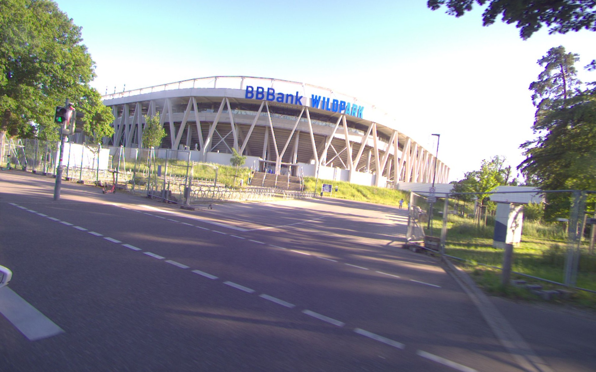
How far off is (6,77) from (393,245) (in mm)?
43637

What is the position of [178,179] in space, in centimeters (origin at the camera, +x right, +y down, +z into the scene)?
(-601, -72, 1518)

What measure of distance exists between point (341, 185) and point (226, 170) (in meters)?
27.0

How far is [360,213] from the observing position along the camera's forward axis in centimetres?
2761

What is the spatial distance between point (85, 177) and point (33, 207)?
13725 mm

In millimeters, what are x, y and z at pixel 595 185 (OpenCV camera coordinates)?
(13414, -400, 13872)

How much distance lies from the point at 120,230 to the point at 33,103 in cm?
3912

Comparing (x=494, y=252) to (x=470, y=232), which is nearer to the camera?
(x=494, y=252)

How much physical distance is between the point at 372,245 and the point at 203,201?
12.1 m

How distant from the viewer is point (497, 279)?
5.84 m

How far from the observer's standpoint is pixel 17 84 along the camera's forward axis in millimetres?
32359

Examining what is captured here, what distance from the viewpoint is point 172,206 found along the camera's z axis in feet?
49.4

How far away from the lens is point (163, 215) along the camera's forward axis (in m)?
10.9

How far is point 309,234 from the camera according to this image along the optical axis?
11565 mm

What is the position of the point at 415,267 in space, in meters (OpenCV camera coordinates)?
(2.82, 1.72, 7.42)

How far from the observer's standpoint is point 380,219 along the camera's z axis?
24.3 m

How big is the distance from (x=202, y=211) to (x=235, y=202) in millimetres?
7113

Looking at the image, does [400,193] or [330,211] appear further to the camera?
[400,193]

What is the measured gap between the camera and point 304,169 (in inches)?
3032

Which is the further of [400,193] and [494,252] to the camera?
[400,193]

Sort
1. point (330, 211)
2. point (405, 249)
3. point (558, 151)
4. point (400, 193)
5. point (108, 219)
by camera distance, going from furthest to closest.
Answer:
point (400, 193) → point (330, 211) → point (558, 151) → point (405, 249) → point (108, 219)

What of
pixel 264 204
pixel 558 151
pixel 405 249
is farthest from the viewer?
pixel 264 204

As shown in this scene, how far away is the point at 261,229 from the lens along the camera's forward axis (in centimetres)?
1097
